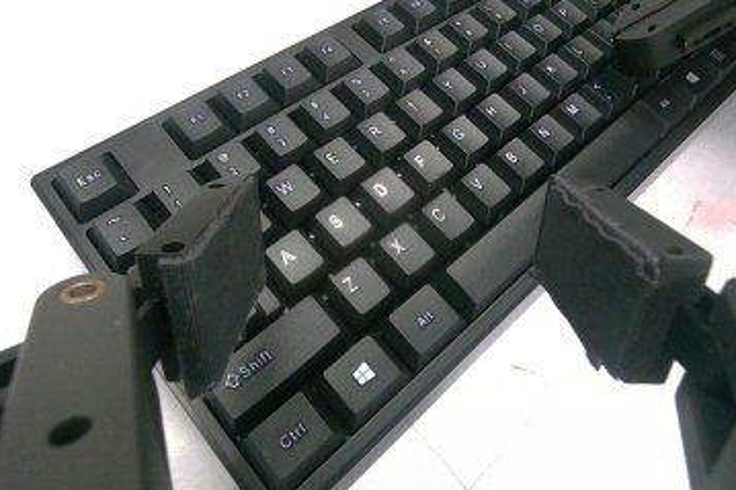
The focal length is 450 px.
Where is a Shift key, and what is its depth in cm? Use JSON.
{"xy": [269, 365], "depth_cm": 11.8}
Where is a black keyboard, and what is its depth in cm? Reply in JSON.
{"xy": [402, 128], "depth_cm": 16.2}
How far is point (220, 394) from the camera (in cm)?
11.4
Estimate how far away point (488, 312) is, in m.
0.136
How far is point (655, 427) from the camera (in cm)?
14.0
